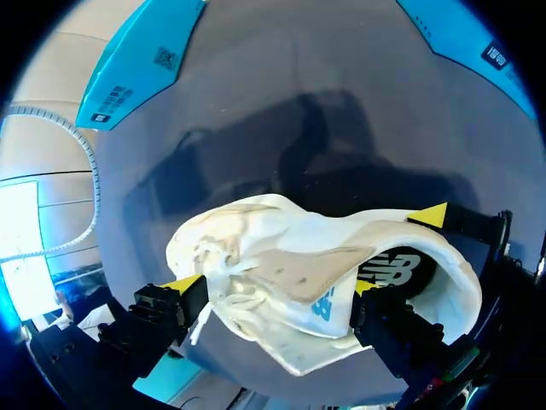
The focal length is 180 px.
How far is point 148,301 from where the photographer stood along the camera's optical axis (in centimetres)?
6.0

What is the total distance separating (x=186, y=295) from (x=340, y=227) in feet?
0.303

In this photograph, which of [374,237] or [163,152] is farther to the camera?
[163,152]

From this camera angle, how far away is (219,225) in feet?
0.489

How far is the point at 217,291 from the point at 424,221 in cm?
16.4

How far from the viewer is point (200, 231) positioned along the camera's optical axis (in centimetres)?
15.7

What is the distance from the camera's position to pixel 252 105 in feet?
0.604

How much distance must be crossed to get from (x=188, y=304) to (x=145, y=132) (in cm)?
33.8

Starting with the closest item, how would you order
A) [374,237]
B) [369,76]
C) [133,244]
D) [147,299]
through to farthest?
[147,299] → [374,237] → [369,76] → [133,244]

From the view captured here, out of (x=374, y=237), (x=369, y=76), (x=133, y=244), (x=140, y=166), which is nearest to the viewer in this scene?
(x=374, y=237)

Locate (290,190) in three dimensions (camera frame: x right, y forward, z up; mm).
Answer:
(19, 181, 19)

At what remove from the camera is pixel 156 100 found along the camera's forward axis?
248 mm

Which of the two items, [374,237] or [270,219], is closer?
[374,237]

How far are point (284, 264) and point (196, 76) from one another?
29.4 cm

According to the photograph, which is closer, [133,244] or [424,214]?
[424,214]

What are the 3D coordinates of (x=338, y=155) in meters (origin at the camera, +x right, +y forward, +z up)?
(0.064, 0.160, 0.051)

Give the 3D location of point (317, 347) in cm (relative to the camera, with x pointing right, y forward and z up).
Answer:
(2.9, 8.7, -8.7)

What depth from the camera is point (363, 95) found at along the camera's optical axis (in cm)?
14.0

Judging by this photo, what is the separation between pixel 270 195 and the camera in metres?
0.181

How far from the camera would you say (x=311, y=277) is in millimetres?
78

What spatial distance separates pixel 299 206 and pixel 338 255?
10.0 centimetres

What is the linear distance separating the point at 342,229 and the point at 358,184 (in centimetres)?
8.1

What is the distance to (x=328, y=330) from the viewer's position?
8.0cm
